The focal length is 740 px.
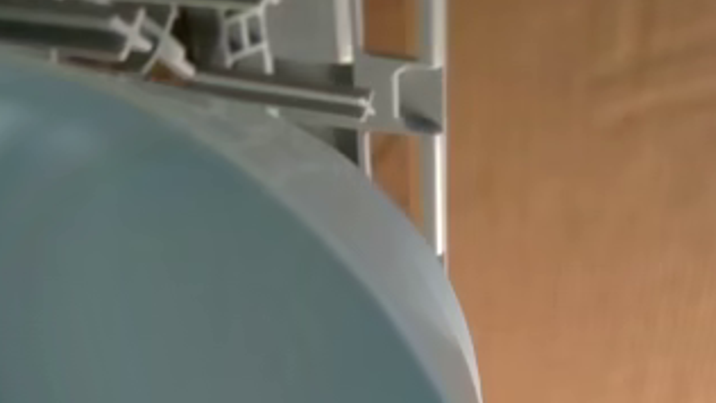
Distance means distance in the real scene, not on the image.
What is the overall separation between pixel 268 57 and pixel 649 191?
0.265 m

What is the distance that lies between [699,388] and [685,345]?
39 mm

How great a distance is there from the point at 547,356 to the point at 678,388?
0.103m

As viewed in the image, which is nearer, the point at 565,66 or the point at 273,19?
the point at 273,19

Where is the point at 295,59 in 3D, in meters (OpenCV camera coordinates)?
(-0.026, -0.063, 0.340)

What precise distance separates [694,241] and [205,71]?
0.329 metres

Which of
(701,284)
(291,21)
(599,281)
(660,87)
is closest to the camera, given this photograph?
(291,21)

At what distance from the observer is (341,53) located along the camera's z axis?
328mm

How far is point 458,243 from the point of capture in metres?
0.558

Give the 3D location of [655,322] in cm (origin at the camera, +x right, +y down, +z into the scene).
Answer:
(21.4, 8.7, 50.1)

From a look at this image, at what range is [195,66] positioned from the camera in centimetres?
31.3

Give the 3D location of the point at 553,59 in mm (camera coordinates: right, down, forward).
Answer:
(125, -90, 459)

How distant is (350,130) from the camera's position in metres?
0.346

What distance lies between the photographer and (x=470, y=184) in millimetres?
530

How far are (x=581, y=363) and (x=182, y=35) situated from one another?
0.392m

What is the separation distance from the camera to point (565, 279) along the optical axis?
1.718 feet

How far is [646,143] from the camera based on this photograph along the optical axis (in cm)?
45.1

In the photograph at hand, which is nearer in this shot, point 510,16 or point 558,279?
point 510,16

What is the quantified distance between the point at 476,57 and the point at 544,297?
0.614 feet

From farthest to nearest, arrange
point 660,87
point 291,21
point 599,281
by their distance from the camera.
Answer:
point 599,281 → point 660,87 → point 291,21

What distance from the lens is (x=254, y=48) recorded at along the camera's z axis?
338mm

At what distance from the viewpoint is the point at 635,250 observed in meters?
0.485

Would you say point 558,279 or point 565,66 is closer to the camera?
point 565,66
